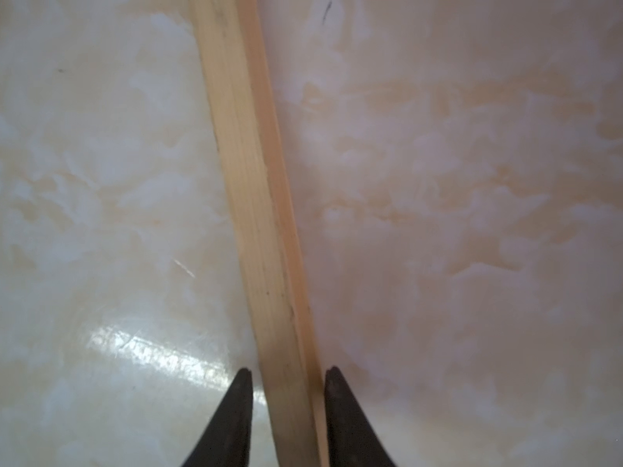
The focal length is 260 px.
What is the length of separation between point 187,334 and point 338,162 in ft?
0.280

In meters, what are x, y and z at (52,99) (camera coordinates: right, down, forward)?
(-0.096, -0.047, 0.087)

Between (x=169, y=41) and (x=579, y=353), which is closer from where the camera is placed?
(x=169, y=41)

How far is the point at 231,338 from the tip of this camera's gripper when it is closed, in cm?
2.5

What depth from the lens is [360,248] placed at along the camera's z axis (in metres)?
0.102

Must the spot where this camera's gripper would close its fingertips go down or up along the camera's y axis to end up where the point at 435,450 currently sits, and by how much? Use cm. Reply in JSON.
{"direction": "down", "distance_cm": 3.2}

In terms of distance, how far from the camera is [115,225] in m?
0.093

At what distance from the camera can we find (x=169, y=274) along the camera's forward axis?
0.316 ft

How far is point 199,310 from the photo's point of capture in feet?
0.323

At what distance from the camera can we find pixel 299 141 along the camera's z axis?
96 mm

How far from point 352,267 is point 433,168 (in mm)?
45

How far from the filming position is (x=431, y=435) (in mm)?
111

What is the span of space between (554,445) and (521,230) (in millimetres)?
84

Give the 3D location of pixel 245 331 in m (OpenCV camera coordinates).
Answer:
(-0.026, 0.036, 0.101)

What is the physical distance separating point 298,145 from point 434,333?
86 mm

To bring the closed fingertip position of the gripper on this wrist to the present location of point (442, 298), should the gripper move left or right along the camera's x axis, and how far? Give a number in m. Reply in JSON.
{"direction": "right", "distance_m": 0.060}

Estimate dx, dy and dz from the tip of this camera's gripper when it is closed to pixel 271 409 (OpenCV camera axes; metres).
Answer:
(-0.002, 0.003, -0.009)

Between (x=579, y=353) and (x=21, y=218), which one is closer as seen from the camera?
(x=21, y=218)

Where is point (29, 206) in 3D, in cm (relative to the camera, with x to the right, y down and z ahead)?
(-10.9, -1.0, 9.0)

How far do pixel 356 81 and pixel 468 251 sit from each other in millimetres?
73

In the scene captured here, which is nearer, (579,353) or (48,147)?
(48,147)

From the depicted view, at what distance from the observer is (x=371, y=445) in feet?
0.206

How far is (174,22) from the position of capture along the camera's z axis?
3.50 inches

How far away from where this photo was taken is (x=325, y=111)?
0.096 m

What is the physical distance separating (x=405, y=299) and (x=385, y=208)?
1.33 inches
